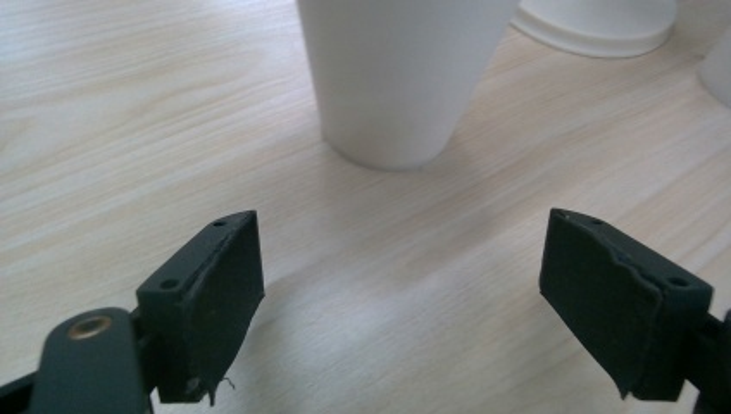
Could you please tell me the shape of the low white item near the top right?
Round and flat
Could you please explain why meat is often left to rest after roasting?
Resting helps the meat keep more of its juices when it is sliced.
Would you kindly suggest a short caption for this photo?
Gripper approaching a tabletop scene
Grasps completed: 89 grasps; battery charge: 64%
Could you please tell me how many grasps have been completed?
89 grasps
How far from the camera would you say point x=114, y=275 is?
Approx. 12.0 centimetres
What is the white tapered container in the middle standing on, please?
A surface with light wood grain
